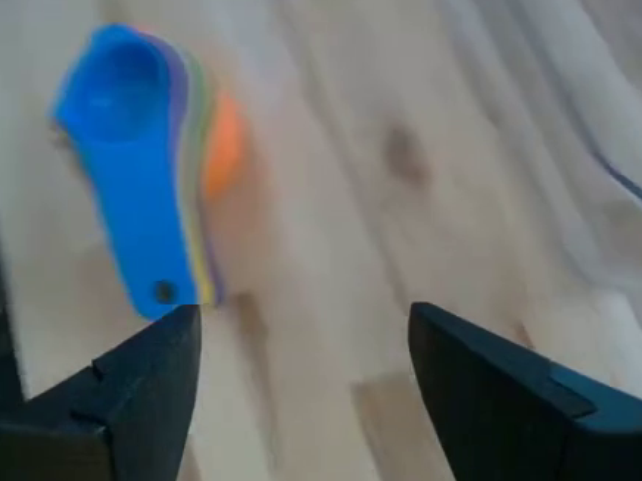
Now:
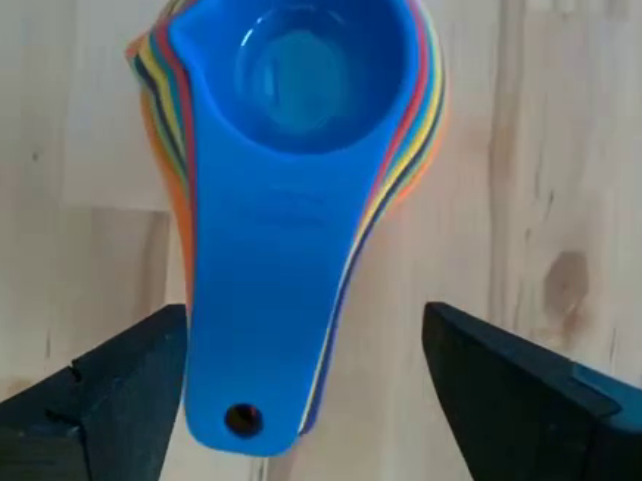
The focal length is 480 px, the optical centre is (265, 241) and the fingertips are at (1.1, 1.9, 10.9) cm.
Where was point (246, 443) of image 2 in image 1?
[171, 306]
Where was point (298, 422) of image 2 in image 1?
[194, 280]
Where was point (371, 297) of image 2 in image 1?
[269, 206]
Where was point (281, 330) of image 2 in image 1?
[157, 228]
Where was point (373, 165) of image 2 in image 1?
[167, 124]
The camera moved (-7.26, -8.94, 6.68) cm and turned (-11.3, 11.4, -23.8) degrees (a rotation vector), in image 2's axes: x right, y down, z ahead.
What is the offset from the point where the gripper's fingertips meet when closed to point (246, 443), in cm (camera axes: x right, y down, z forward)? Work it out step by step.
In image 1: (171, 306)
Lens distortion: small
Corrected for the turn = (171, 306) rotated by (11.3, -11.4, 23.8) degrees = (69, 148)
Shift in y = 148 − 443 = -295 px
Pixels from centre = 148 − 241 = -93 px
Depth = (focal length × move down − pixels from centre × move ahead) / shift = (480 × (-8.94) − (-93) × 6.68) / (-295) = (-4291.2 − (-621.24)) / (-295) = -3669.96 / (-295) = 12.4 cm
Right of the camera = (x − centre x) × depth / focal length = (246 − 265) × 12.4 / 480 = -0.5 cm
Down from the camera = (y − centre y) × depth / focal length = (443 − 241) × 12.4 / 480 = 5.2 cm
Offset = (right, down, depth) − fingertips = (-0.5, 5.2, 12.4) − (1.1, 1.9, 10.9) = (-1.6, 3.3, 1.5) cm
Between the fingers? no
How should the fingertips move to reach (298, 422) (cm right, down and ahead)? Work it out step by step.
In image 1: (194, 280)
Lens distortion: small
Corrected for the turn = (194, 280) rotated by (11.3, -11.4, 23.8) degrees = (103, 132)
Shift in y = 132 − 422 = -290 px
Pixels from centre = 132 − 241 = -109 px
Depth = (focal length × move down − pixels from centre × move ahead) / shift = (480 × (-8.94) − (-109) × 6.68) / (-290) = (-4291.2 − (-728.12)) / (-290) = -3563.08 / (-290) = 12.3 cm
Right of the camera = (x − centre x) × depth / focal length = (298 − 265) × 12.3 / 480 = 0.8 cm
Down from the camera = (y − centre y) × depth / focal length = (422 − 241) × 12.3 / 480 = 4.6 cm
Offset = (right, down, depth) − fingertips = (0.8, 4.6, 12.3) − (1.1, 1.9, 10.9) = (-0.3, 2.7, 1.4) cm
Between the fingers? no
